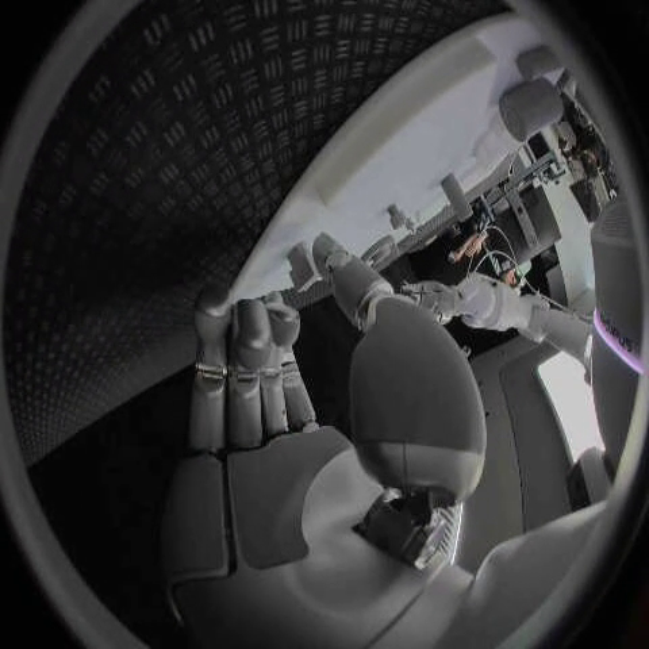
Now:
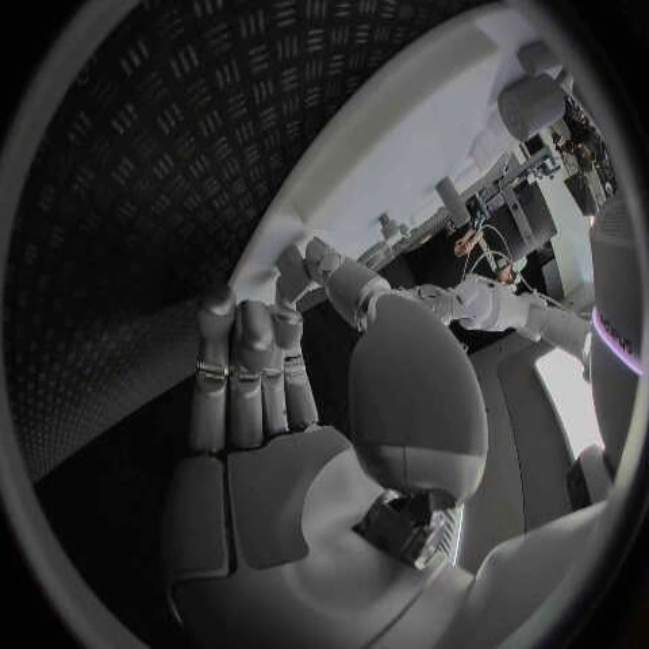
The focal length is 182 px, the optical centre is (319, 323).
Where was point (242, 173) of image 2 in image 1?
[269, 156]
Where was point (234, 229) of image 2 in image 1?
[256, 208]
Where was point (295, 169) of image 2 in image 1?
[315, 157]
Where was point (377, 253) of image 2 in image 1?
[384, 247]
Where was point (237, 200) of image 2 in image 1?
[261, 181]
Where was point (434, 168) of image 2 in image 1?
[440, 164]
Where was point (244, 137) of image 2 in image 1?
[274, 122]
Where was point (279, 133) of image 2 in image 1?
[304, 122]
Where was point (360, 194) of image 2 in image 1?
[373, 182]
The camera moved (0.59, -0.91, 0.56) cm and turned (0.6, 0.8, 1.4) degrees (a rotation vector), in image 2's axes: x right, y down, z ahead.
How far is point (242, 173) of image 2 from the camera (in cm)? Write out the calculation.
Match in image 1: (269, 156)
Lens distortion: too large to triangulate
Depth by eye ≈ 5.5 cm
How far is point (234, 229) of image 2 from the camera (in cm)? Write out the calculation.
Match in image 1: (256, 208)
Lens distortion: too large to triangulate
Depth by eye ≈ 7.7 cm
